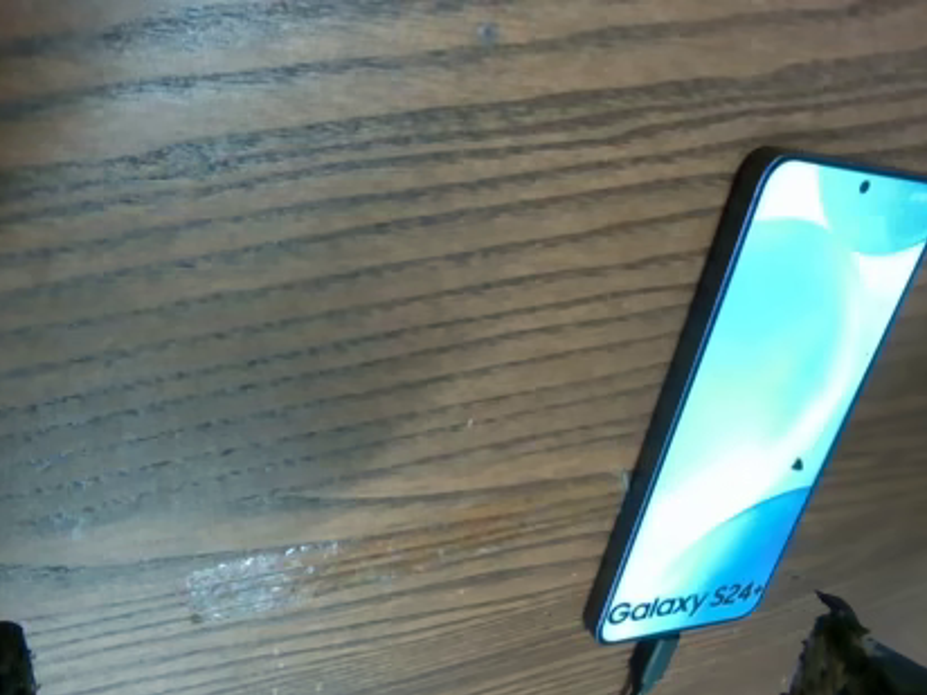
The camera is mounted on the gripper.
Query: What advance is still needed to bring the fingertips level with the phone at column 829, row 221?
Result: About 12.2 centimeters along the axis.
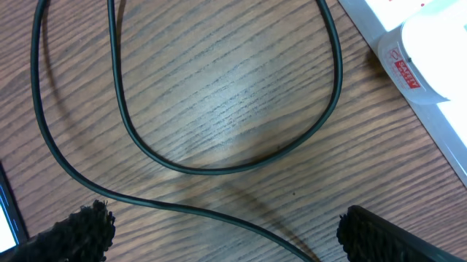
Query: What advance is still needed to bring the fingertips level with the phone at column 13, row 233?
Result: About 5.8 centimeters along the axis.
